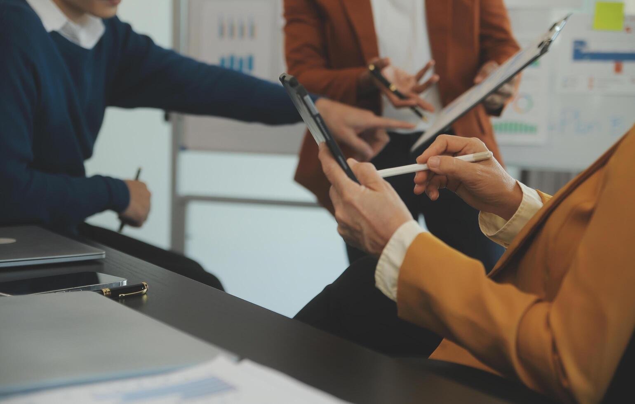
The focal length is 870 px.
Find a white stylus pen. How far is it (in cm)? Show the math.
Location: (425, 166)
Edge pixels: (379, 174), (493, 155)
Size in the image = sqrt((493 - 379)^2 + (174 - 155)^2) = 116 px
Actual size: about 15.1 cm
Depth = focal length * actual size / size in the image = 870 * 15.1 / 116 = 113.2 cm
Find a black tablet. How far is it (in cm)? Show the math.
Location: (314, 120)
Edge pixels: (283, 73), (357, 182)
Size in the image = sqrt((357 - 283)^2 + (182 - 73)^2) = 132 px
Actual size: about 16.6 cm
Depth = focal length * actual size / size in the image = 870 * 16.6 / 132 = 109.4 cm
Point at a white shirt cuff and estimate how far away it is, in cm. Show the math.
Location: (395, 258)
Edge pixels: (382, 292), (411, 220)
Size in the image = sqrt((411 - 382)^2 + (292 - 220)^2) = 78 px
Actual size: about 8.9 cm
Depth = focal length * actual size / size in the image = 870 * 8.9 / 78 = 99.3 cm
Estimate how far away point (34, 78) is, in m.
1.56
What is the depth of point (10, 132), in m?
1.50
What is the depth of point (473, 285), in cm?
94.5
